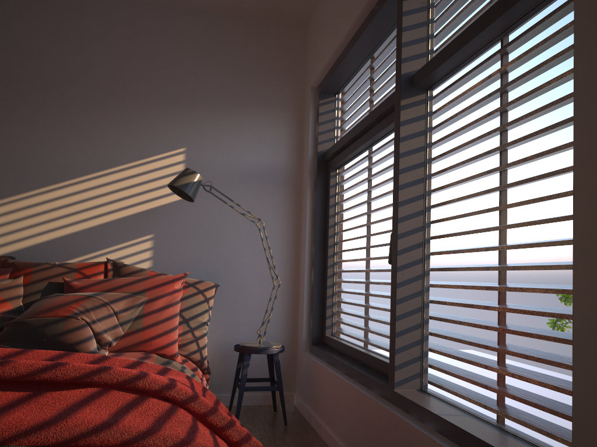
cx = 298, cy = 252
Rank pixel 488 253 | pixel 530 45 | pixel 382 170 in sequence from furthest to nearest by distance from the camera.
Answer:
pixel 382 170 → pixel 488 253 → pixel 530 45

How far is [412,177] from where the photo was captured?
2267 millimetres

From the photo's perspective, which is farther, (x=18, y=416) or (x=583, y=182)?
(x=18, y=416)

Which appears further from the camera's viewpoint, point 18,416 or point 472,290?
point 472,290

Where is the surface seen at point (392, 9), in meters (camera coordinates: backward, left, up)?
(-2.56, -0.47, 1.21)

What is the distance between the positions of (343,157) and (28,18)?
7.85 feet

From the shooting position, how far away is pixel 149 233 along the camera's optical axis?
368cm

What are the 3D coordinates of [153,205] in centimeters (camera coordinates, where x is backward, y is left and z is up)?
(-370, 104, 33)

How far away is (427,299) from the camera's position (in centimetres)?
221

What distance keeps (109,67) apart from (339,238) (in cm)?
204

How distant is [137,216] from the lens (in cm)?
367

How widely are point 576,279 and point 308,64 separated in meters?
3.18

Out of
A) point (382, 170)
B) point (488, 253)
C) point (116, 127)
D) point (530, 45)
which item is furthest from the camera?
point (116, 127)

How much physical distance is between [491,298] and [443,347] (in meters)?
0.38

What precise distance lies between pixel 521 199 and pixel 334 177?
2125 millimetres

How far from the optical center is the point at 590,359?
1.09m

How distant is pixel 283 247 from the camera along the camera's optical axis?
12.8ft

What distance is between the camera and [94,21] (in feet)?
12.0

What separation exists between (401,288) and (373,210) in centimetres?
76

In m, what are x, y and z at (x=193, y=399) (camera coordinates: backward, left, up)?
(-1.75, 0.36, -0.50)

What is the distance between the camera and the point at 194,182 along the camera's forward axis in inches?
126

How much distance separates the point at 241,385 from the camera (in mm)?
3236

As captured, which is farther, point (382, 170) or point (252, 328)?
point (252, 328)
